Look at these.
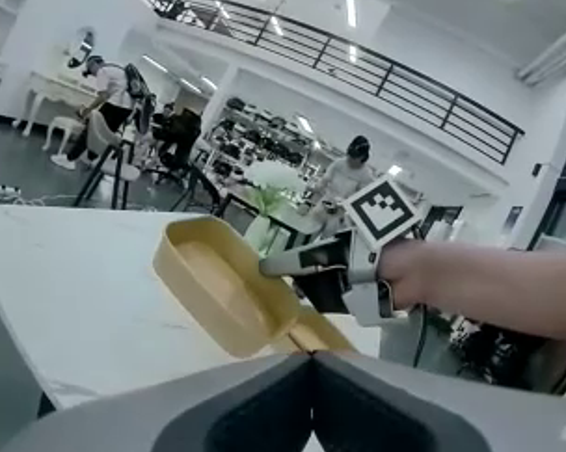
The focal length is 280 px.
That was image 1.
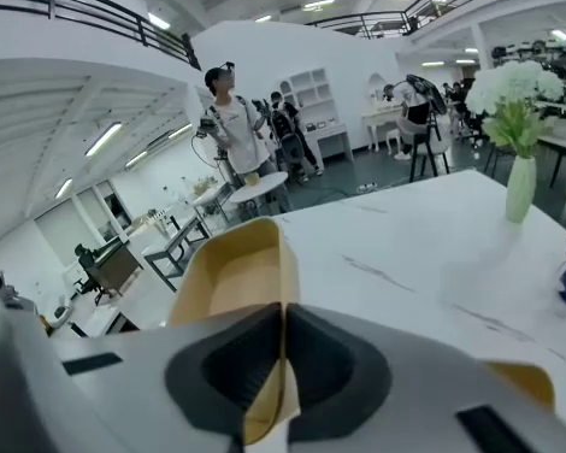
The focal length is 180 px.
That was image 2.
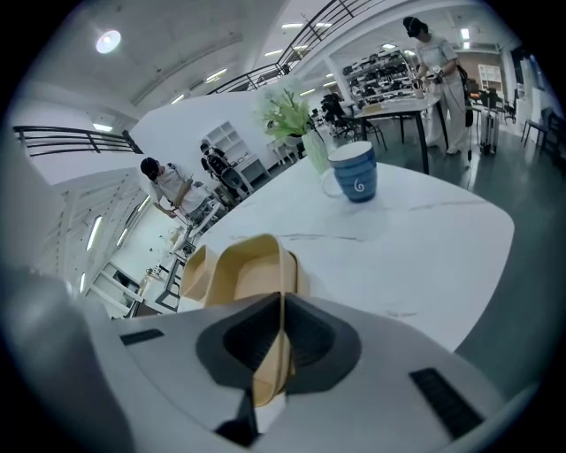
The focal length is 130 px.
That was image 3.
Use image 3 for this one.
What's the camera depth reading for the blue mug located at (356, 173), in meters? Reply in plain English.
Maybe 0.18 meters.
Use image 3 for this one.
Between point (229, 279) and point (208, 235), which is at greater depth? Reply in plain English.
Probably point (208, 235).
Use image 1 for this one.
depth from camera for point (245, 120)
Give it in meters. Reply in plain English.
Depth: 4.92 meters.
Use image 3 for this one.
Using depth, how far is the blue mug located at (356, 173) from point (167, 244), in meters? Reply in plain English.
That's roughly 5.79 meters.
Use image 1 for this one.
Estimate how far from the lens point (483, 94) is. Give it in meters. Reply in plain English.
It's 3.76 meters away.
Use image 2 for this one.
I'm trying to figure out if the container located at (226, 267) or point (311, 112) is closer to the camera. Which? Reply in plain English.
It looks like the container located at (226, 267) is nearer.
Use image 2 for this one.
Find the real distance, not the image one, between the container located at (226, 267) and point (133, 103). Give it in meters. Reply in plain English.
I get 4.07 meters.
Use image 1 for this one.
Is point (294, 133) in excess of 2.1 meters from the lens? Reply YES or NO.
YES
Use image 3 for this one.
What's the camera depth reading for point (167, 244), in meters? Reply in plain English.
3.91 meters, roughly.
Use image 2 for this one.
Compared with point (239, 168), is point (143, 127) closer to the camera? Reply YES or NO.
NO
